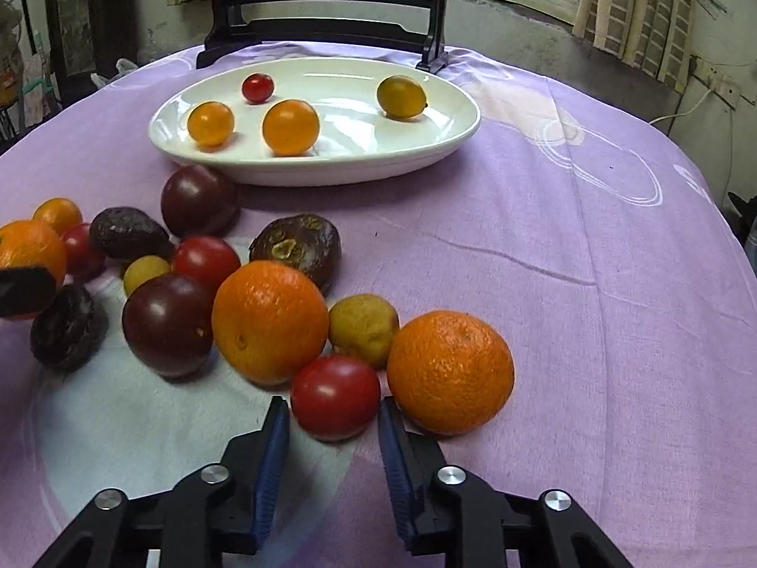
Told to pick the object farther left in the photo, which should the robot choose: the dark wrinkled fruit @ (67, 326) or the red tomato @ (336, 396)? the dark wrinkled fruit
Facing the camera, which way do I nudge the red tomato @ (336, 396) so it gets nearer the dark wrinkled fruit @ (67, 326), my left or right? right
